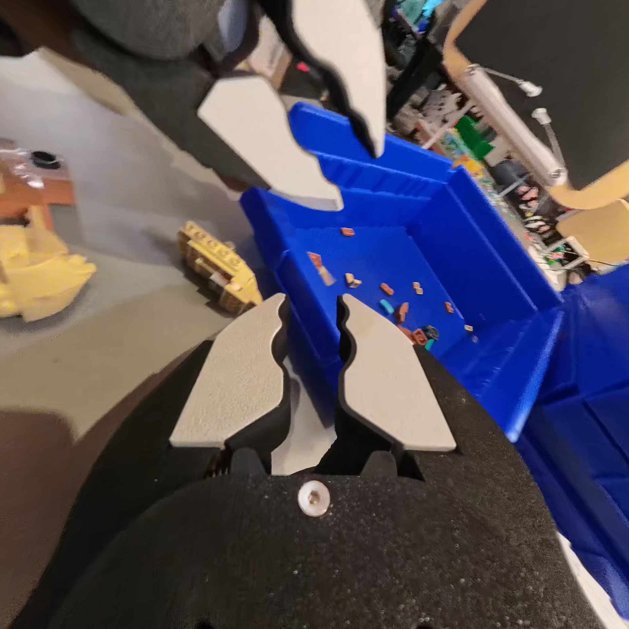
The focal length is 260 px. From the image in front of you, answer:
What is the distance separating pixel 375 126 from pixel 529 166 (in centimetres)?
40.3

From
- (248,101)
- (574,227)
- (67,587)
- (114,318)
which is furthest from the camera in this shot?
(574,227)

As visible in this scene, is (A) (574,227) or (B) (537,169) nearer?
(B) (537,169)

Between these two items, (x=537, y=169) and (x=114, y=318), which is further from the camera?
(x=537, y=169)

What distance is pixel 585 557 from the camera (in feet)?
0.745

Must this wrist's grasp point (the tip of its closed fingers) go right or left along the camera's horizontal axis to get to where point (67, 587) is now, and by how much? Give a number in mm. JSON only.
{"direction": "left", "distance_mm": 38}

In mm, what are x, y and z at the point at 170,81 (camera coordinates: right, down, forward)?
(-47, -76, 86)

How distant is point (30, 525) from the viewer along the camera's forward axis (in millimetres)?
102

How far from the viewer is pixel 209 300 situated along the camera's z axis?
183mm

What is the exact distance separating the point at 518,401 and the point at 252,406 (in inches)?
5.79

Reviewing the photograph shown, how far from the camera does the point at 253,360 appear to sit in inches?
3.39

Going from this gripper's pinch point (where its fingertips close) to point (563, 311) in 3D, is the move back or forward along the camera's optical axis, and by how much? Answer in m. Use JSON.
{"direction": "forward", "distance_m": 0.140}

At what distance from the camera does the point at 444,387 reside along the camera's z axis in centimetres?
7.9

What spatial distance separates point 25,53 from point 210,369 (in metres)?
0.161

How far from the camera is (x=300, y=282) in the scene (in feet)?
0.567

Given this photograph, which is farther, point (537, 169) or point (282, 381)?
point (537, 169)

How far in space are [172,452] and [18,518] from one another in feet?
0.335

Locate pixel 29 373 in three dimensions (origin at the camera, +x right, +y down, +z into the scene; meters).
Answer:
(-0.130, 0.027, 0.120)

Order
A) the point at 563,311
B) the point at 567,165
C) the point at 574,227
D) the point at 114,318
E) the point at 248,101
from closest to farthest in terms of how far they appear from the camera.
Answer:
the point at 248,101, the point at 114,318, the point at 563,311, the point at 567,165, the point at 574,227

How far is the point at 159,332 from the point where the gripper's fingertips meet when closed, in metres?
0.094

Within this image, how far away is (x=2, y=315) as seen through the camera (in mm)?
116

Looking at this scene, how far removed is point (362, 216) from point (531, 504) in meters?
0.299

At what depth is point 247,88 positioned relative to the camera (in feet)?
0.320

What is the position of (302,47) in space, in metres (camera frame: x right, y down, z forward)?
(-0.004, -0.100, 0.099)

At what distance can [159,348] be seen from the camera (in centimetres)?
15.3

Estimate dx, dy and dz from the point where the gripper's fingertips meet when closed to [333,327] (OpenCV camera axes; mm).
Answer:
(12, 17, 19)

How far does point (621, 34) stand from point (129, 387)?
0.628 m
